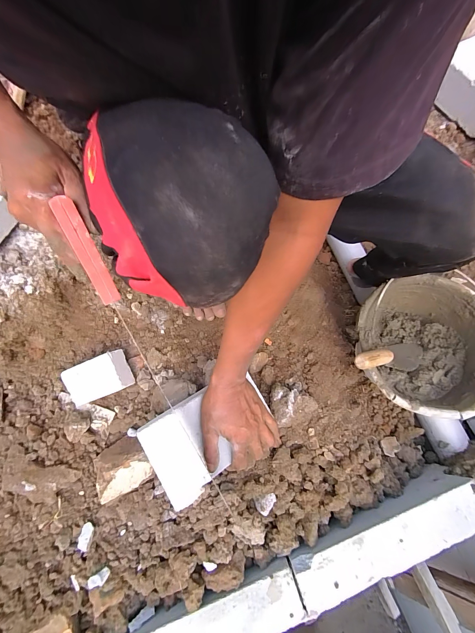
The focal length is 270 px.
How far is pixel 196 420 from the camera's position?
0.408 meters

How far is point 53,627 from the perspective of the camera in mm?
421

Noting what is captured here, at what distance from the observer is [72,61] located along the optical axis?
17.5cm

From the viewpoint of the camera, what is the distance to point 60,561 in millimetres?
445

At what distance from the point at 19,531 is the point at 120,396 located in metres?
0.254

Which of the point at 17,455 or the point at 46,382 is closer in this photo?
the point at 17,455

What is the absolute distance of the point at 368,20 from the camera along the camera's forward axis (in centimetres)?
14.0

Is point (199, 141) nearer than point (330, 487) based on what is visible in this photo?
Yes

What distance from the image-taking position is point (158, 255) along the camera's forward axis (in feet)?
0.540

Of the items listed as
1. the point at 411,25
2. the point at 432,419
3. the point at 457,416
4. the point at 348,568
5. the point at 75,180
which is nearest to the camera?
the point at 411,25

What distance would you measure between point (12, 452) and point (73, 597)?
0.859 feet

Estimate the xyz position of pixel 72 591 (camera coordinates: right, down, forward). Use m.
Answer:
(-0.276, 0.461, 0.439)

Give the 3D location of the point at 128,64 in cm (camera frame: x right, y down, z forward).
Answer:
(-6.7, -15.5, 17.0)

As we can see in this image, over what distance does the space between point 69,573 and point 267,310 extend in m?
0.556

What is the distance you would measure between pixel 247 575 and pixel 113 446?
331 mm

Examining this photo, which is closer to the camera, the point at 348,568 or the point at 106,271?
the point at 106,271

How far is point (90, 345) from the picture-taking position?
551mm

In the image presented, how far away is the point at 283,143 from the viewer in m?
0.206

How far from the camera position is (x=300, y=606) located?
435mm

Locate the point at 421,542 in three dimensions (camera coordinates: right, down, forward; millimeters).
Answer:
(327, 401, 467)

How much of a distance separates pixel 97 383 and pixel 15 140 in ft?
1.247

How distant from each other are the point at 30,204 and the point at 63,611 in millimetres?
619

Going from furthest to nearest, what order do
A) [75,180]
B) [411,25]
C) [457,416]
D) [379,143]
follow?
[457,416], [75,180], [379,143], [411,25]
